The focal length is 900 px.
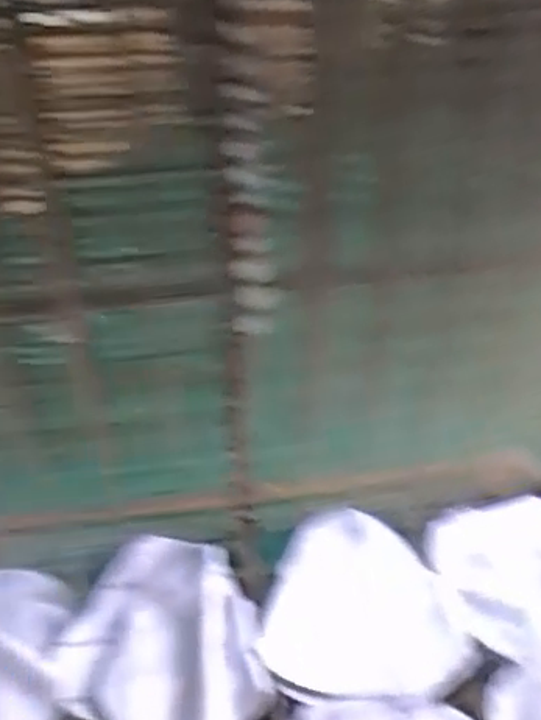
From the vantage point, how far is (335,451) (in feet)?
4.32

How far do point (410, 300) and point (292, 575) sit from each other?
54.2 centimetres

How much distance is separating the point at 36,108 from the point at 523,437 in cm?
89.7

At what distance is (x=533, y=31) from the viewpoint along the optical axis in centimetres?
95.4

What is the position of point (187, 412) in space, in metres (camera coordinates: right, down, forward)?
(-0.107, 0.069, 1.172)

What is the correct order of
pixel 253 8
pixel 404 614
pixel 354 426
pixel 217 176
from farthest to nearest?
pixel 404 614, pixel 354 426, pixel 217 176, pixel 253 8

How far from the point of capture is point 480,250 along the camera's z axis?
1130mm

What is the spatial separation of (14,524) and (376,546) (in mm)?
628

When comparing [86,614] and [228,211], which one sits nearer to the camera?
[228,211]

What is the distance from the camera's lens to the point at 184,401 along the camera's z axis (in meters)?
1.15

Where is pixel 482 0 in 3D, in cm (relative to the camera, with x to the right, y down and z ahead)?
(21.6, -36.4, 93.2)

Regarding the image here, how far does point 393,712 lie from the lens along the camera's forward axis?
129.7 cm

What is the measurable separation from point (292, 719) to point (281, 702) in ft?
0.10

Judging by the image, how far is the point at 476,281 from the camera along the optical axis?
1.16m

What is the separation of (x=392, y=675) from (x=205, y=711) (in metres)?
0.28

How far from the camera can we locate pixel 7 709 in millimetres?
1295

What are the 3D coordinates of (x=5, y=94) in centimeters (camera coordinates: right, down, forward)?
(-28.1, -28.1, 98.1)

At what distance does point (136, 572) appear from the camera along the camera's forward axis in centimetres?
151.5

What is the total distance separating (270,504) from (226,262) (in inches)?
29.16

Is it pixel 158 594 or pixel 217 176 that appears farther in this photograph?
pixel 158 594

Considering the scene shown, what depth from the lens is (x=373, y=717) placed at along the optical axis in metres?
1.29

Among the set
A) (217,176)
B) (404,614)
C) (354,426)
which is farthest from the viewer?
(404,614)

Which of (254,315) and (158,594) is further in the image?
(158,594)
